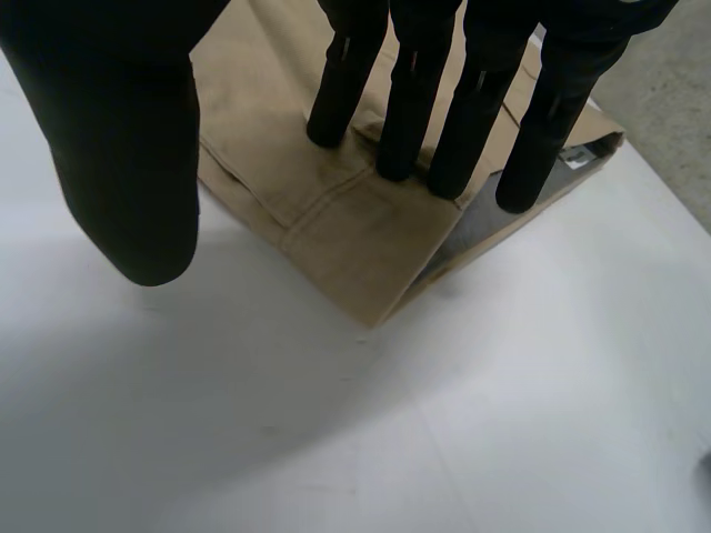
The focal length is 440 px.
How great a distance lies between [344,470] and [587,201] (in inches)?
11.84

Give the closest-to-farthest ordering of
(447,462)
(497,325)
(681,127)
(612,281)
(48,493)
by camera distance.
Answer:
1. (48,493)
2. (447,462)
3. (497,325)
4. (612,281)
5. (681,127)

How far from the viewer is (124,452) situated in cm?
9.5

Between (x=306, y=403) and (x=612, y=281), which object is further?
(x=612, y=281)

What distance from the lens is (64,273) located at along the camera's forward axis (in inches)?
4.29

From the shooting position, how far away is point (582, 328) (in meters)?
0.227

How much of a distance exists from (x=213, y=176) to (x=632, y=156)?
21.50 inches

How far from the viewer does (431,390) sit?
151 mm

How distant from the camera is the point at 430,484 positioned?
13.1 cm

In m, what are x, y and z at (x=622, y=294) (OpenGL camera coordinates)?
(0.171, -0.020, -0.274)

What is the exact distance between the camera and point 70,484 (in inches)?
3.43

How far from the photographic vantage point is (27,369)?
0.308 ft

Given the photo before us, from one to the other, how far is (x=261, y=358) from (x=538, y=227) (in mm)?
203

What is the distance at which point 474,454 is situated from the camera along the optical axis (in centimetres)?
14.5

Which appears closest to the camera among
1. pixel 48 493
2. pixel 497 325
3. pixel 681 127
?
pixel 48 493

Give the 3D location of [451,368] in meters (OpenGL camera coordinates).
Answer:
(0.037, -0.039, -0.162)

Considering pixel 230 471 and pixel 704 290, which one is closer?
pixel 230 471

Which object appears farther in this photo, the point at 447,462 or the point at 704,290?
the point at 704,290

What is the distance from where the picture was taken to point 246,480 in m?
0.105

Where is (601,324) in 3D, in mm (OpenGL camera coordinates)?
(137, -34, -238)

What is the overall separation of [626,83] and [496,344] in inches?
21.43

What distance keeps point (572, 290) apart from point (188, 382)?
0.696 ft

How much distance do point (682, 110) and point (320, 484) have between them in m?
0.618
